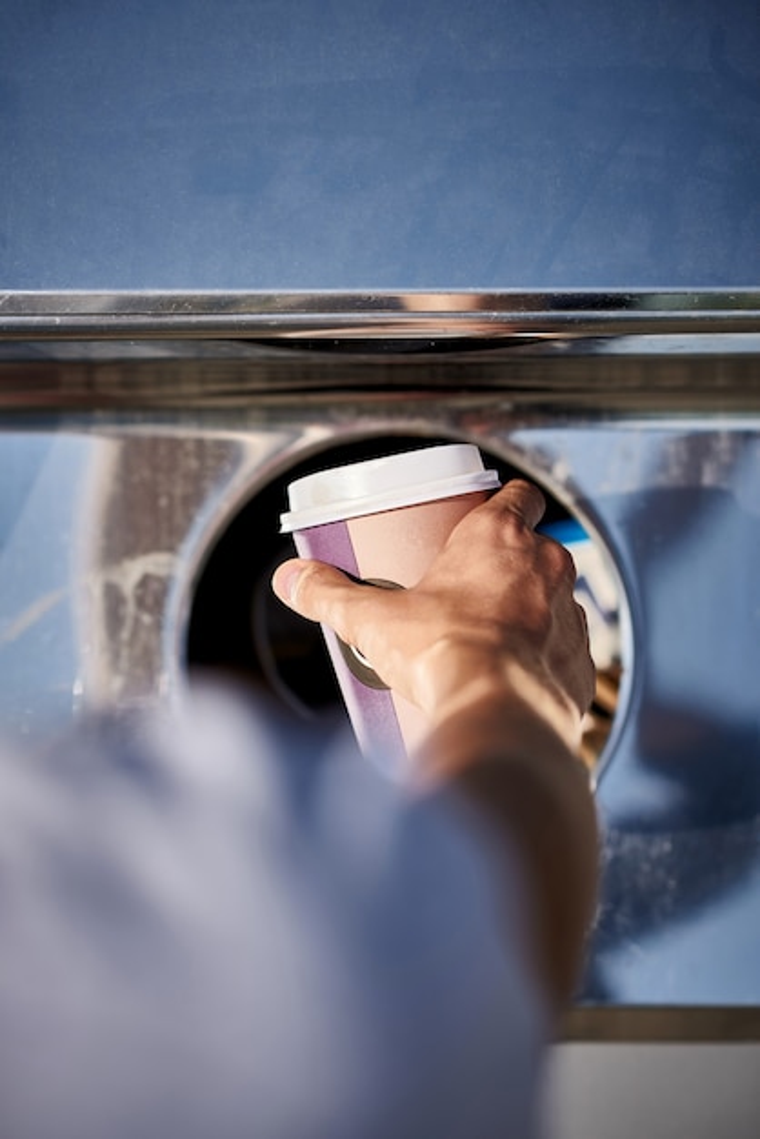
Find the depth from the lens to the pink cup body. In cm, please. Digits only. 61.0
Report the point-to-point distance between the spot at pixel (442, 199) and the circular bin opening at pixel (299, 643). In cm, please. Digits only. 27.0
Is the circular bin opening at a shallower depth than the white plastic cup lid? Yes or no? no
